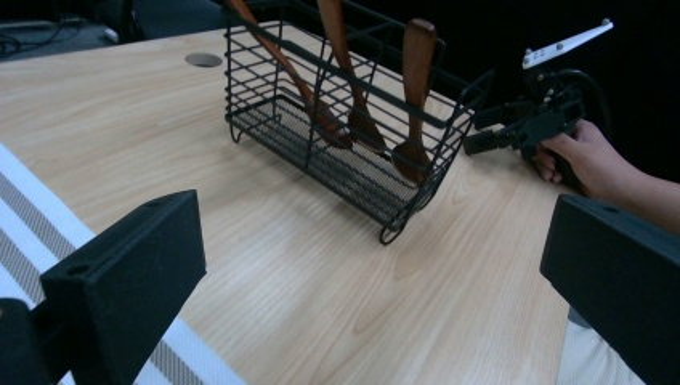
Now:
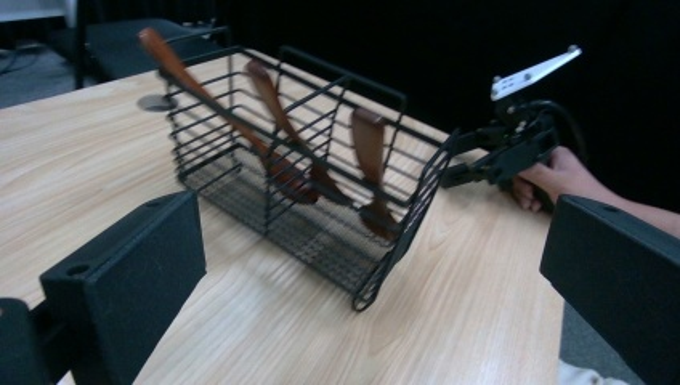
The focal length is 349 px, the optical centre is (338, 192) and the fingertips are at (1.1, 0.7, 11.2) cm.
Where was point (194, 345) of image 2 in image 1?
[238, 253]
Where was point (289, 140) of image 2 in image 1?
[339, 66]
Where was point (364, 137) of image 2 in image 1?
[415, 46]
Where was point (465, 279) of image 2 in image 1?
[485, 231]
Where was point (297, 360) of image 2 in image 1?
[328, 276]
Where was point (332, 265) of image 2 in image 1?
[366, 201]
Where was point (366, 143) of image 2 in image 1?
[416, 55]
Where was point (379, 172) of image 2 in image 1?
[421, 96]
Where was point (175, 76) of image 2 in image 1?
[239, 12]
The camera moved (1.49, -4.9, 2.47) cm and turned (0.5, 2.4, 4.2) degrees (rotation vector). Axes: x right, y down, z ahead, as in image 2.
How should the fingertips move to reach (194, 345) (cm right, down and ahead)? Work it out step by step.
Match in image 1: (238, 253)
Lens distortion: small
Without the rotation = (238, 253) rotated by (-0.5, -2.4, -4.2) degrees = (227, 265)
Parallax in y = 265 - 345 = -80 px
Pixels from centre = 265 - 192 = 73 px
Depth = (focal length * move down - pixels from centre * move ahead) / parallax = (349 * (-4.9) - 73 * 2.47) / (-80) = (-1710.1 - 180.31) / (-80) = -1890.41 / (-80) = 23.6 cm
Right of the camera ~ -9.8 cm
Down from the camera ~ 10.5 cm
Offset = (right, down, depth) - fingertips = (-9.8, 10.5, 23.6) - (1.1, 0.7, 11.2) = (-10.9, 9.8, 12.4) cm
If I closed now, would that point be between the fingertips? no
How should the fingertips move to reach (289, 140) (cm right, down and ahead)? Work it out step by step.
Match in image 1: (339, 66)
Lens distortion: small
Without the rotation = (339, 66) rotated by (-0.5, -2.4, -4.2) degrees = (315, 70)
Parallax in y = 70 - 140 = -70 px
Pixels from centre = 70 - 192 = -122 px
Depth = (focal length * move down - pixels from centre * move ahead) / parallax = (349 * (-4.9) - (-122) * 2.47) / (-70) = (-1710.1 - (-301.34)) / (-70) = -1408.76 / (-70) = 20.1 cm
Right of the camera = (x - centre x) * depth / focal length = (289 - 338) * 20.1 / 349 = -2.8 cm
Down from the camera = (y - centre y) * depth / focal length = (140 - 192) * 20.1 / 349 = -3.0 cm
Offset = (right, down, depth) - fingertips = (-2.8, -3.0, 20.1) - (1.1, 0.7, 11.2) = (-3.9, -3.7, 8.9) cm
If I closed now, would that point be between the fingertips? no
